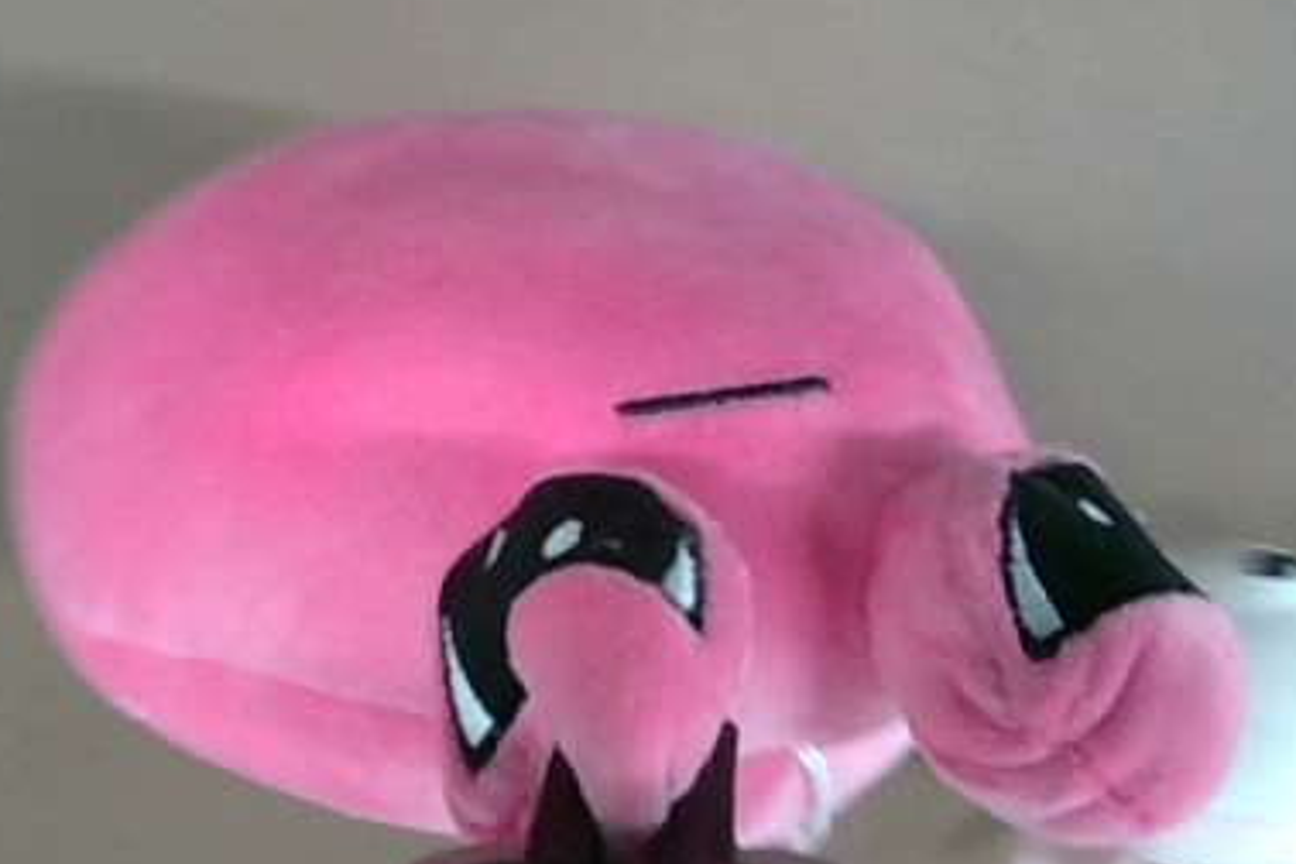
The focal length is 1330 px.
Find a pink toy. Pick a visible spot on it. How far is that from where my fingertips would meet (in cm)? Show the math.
Where the fingertips would meet: at (643, 846), depth ~ 16.4 cm
Pink toy: at (481, 399), depth ~ 20.2 cm
Forward = object depth - fingertip depth = 20.2 - 16.4 = 3.8 cm
Right of the fingertips ~ -2.7 cm
Down from the fingertips ~ -5.4 cm
Straight-line distance = sqrt(forward**2 + right**2 + down**2) = sqrt(3.8**2 + (-2.7)**2 + (-5.4)**2) = 7.1 cm
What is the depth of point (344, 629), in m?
0.192
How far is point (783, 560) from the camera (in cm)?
19.9
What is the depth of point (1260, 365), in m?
0.580
